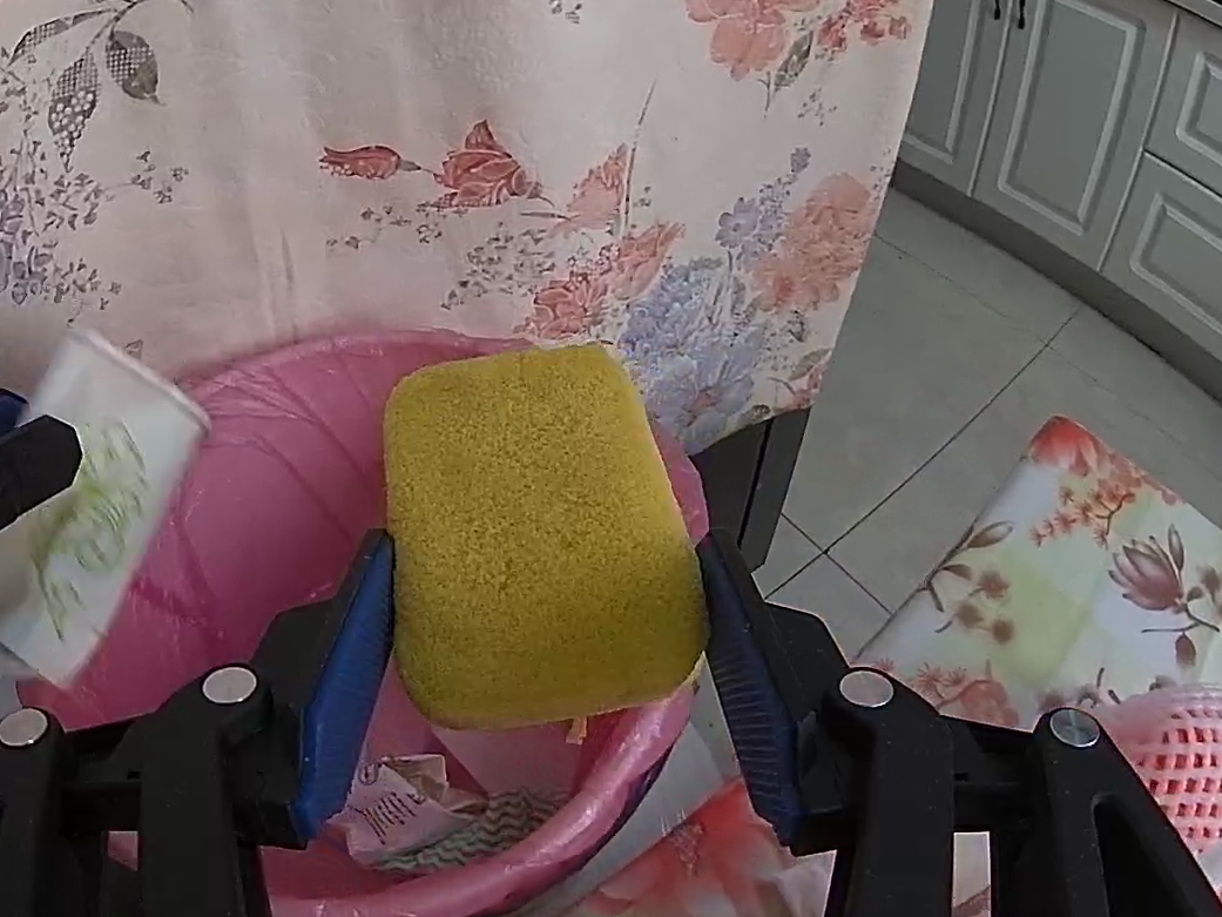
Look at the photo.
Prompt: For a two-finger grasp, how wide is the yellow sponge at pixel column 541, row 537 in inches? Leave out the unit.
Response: 1.8

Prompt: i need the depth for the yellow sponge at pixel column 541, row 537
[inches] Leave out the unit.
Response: 4.4

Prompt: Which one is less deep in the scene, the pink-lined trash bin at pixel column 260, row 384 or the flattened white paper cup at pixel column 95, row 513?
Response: flattened white paper cup

